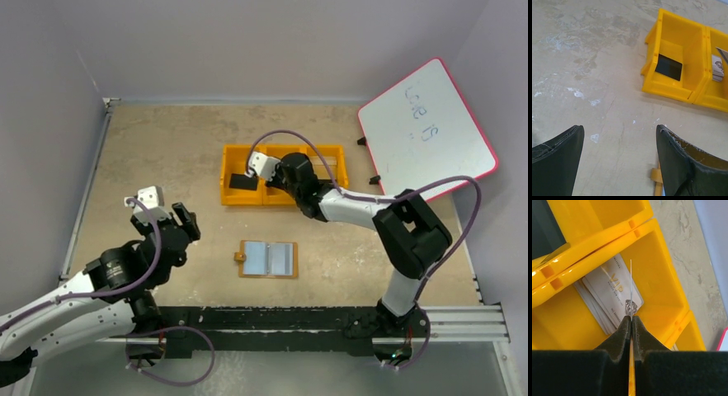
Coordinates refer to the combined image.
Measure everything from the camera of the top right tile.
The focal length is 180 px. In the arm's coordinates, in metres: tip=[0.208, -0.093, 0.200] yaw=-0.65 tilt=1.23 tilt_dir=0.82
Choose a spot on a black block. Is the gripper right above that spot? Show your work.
Black block: at (669, 66)
Spot straight below the gripper: (594, 151)
Error right in the image ≈ 0.165 m
Error up in the image ≈ 0.202 m
Image right, in the arm's axes = (cos(yaw), sin(yaw)) = (cos(-0.65), sin(-0.65)) = (0.796, -0.605)
Image up, in the arm's axes = (-sin(yaw), cos(yaw)) = (0.605, 0.796)
Move = error right * image right + error up * image up = 0.165 * (0.796, -0.605) + 0.202 * (0.605, 0.796) = (0.254, 0.061) m
Target = tip + move = (0.208, -0.093) + (0.254, 0.061) = (0.462, -0.032) m
Length of the move = sqrt(0.254^2 + 0.061^2) = 0.261 m
Lined up (within 0.02 m)? 0.261 >= 0.02, so no
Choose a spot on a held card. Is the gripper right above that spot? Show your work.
Held card: at (725, 56)
Spot straight below the gripper: (594, 151)
Error right in the image ≈ 0.256 m
Error up in the image ≈ 0.195 m
Image right, in the arm's axes = (cos(yaw), sin(yaw)) = (cos(-0.65), sin(-0.65)) = (0.796, -0.605)
Image up, in the arm's axes = (-sin(yaw), cos(yaw)) = (0.605, 0.796)
Move = error right * image right + error up * image up = 0.256 * (0.796, -0.605) + 0.195 * (0.605, 0.796) = (0.322, 0.000) m
Target = tip + move = (0.208, -0.093) + (0.322, 0.000) = (0.530, -0.093) m
Length of the move = sqrt(0.322^2 + 0.000^2) = 0.322 m
Lined up (within 0.02 m)? 0.322 >= 0.02, so no
